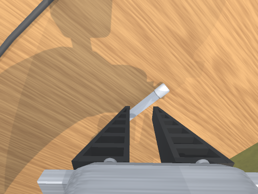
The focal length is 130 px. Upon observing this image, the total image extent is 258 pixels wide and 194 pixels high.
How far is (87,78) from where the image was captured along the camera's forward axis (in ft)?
0.423

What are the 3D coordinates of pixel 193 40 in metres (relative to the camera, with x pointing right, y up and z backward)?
(0.057, 0.050, -0.114)

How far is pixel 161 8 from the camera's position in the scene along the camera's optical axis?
0.102 metres

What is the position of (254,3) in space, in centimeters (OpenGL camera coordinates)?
(10.0, 7.4, -10.2)

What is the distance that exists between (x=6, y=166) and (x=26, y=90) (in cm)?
14.4

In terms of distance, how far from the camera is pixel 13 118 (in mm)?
150

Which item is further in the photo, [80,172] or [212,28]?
[212,28]

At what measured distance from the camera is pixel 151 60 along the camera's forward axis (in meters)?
0.121

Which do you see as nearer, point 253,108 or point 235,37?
point 235,37

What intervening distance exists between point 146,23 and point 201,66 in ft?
0.222

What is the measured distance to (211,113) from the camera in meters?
0.150

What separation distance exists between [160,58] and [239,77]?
0.086 m

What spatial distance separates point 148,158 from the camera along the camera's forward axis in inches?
7.29

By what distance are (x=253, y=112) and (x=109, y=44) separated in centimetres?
18.0

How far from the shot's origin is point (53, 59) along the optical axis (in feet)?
0.394

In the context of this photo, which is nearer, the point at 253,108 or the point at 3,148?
the point at 253,108

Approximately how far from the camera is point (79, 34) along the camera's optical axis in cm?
11.0

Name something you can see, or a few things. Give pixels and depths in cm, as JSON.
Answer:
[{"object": "pencil", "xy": [149, 100], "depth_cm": 13.0}]
